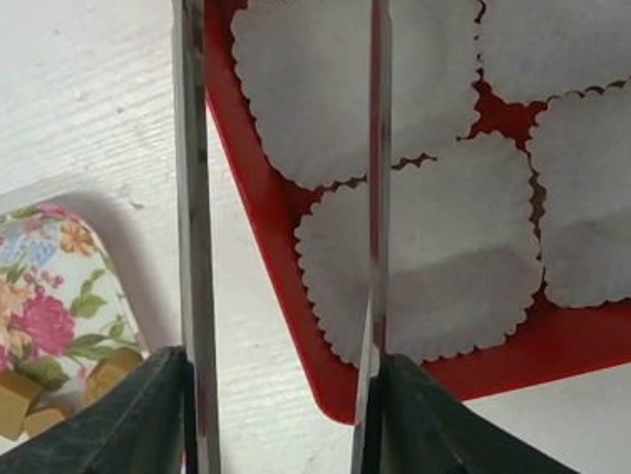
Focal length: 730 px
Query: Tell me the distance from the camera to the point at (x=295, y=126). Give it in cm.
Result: 25.1
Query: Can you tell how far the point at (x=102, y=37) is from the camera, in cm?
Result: 26.7
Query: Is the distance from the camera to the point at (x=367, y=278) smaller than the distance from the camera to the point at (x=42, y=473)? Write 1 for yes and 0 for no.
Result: 0
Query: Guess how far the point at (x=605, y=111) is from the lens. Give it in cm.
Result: 24.5
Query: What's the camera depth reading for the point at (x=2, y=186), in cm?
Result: 28.6
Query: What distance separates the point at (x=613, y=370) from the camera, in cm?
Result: 27.2
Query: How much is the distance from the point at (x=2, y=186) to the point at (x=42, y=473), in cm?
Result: 23.1
